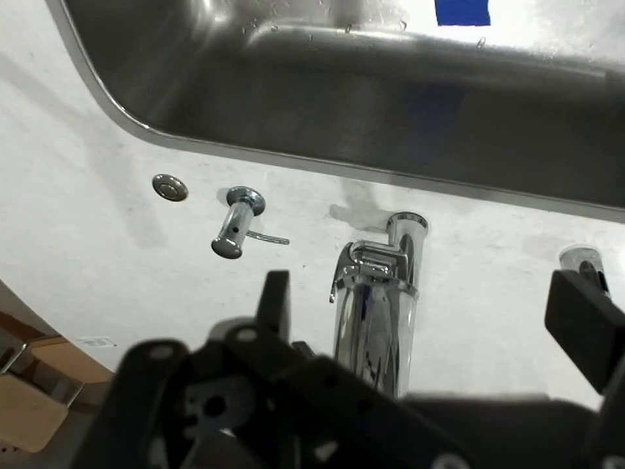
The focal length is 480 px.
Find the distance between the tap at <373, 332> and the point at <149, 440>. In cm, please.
18.0 centimetres

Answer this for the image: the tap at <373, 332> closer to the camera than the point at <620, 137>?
Yes

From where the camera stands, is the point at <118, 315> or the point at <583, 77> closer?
The point at <583, 77>

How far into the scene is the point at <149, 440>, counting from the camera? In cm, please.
8.4 centimetres

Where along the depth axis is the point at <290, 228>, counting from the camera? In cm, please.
65.5 centimetres

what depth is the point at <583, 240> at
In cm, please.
56.1 centimetres

